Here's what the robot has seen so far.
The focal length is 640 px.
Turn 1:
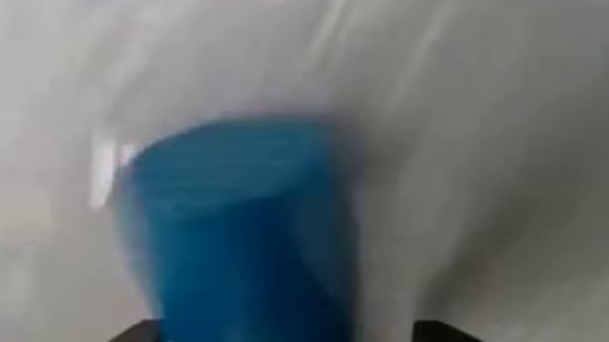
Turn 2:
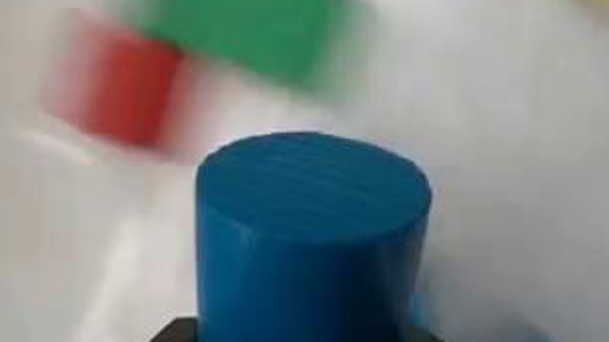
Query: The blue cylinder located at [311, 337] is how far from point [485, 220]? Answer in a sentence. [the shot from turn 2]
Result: The real-world distance between point [485, 220] and the blue cylinder located at [311, 337] is approximately 12.4 centimetres.
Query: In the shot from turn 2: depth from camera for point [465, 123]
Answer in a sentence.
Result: The camera depth at point [465, 123] is 18.5 centimetres.
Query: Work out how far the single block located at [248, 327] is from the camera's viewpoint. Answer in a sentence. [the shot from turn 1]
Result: Looking through the camera, the single block located at [248, 327] is about 9.1 centimetres away.
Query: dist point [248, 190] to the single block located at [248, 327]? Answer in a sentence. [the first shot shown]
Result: The vector from point [248, 190] to the single block located at [248, 327] has a length of 2.0 centimetres.
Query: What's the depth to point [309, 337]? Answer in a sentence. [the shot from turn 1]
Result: The camera is separated from point [309, 337] by 9.5 centimetres.
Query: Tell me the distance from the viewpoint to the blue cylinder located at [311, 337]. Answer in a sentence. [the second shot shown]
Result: Looking through the camera, the blue cylinder located at [311, 337] is about 7.2 centimetres away.
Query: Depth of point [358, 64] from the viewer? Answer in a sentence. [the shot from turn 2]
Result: In camera coordinates, point [358, 64] has a depth of 18.6 centimetres.
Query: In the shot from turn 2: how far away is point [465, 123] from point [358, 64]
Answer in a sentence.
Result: Measured in 3D, the distance from point [358, 64] to point [465, 123] is 3.3 centimetres.
